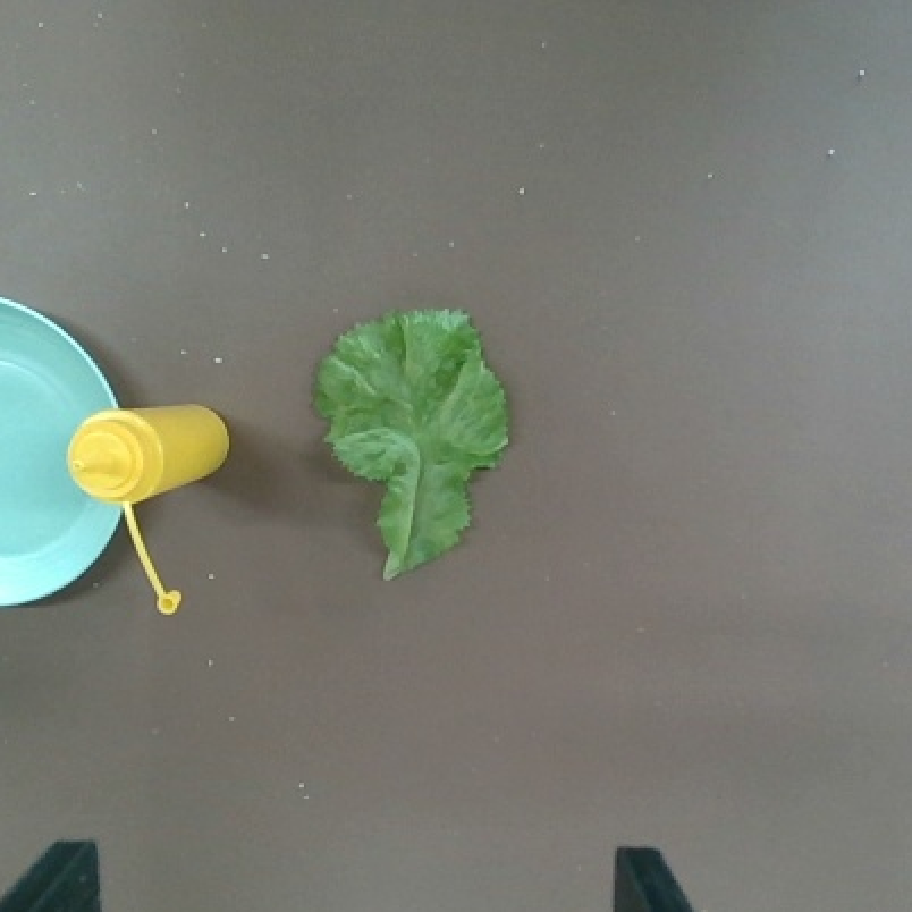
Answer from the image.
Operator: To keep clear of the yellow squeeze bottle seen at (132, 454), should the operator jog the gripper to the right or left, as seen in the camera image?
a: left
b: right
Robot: b
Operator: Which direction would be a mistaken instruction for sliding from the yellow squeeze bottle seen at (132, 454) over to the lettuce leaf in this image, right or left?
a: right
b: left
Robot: b
